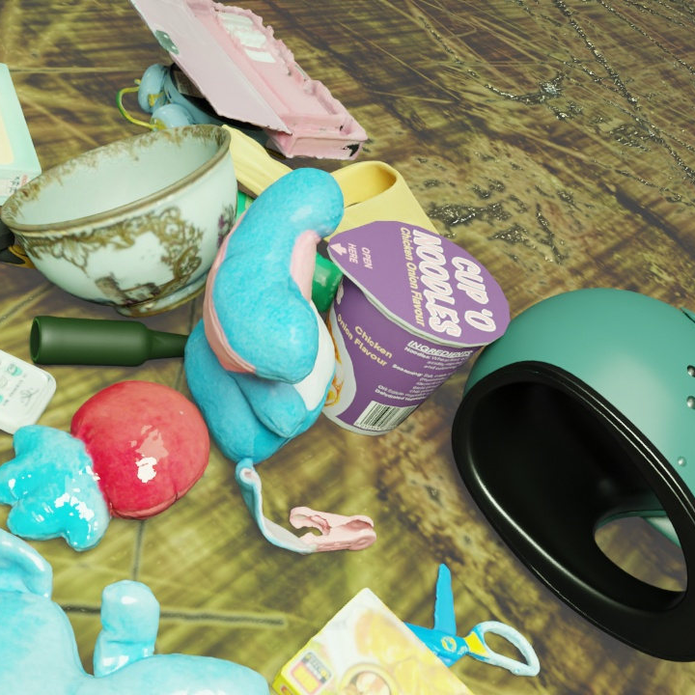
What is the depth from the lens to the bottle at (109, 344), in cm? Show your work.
Edge pixels: (29, 339), (186, 341)
Physical size parallel to the image plane ≈ 10.7 cm
Size in the image = √((186 − 29)² + (341 − 339)²) = 157 px
Focal length ≈ 890 px
Distance = focal length × physical size / size in the image = 890 × 10.7 / 157 = 60.7 cm
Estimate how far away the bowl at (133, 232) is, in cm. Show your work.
Edge pixels: (1, 217), (235, 217)
Physical size parallel to the image plane ≈ 15.9 cm
Size in the image = 235 − 1 = 234 px
Distance = focal length × physical size / size in the image = 890 × 15.9 / 234 = 60.5 cm
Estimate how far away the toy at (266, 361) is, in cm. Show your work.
Edge pixels: (297, 168), (275, 546)
Physical size parallel to the image plane ≈ 22.8 cm
Size in the image = √((297 − 275)² + (546 − 168)²) = 379 px
Distance = focal length × physical size / size in the image = 890 × 22.8 / 379 = 53.5 cm
